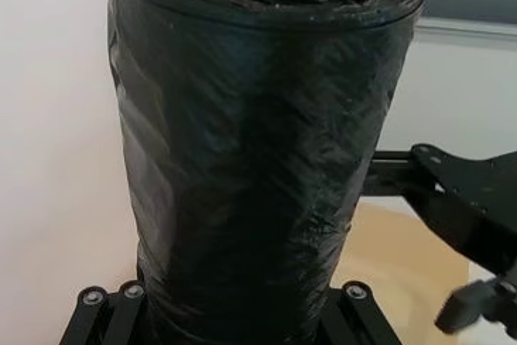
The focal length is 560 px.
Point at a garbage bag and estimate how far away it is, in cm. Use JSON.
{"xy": [259, 34], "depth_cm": 7.2}
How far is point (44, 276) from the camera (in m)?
0.40
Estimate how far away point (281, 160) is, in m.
0.09
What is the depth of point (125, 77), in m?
0.09
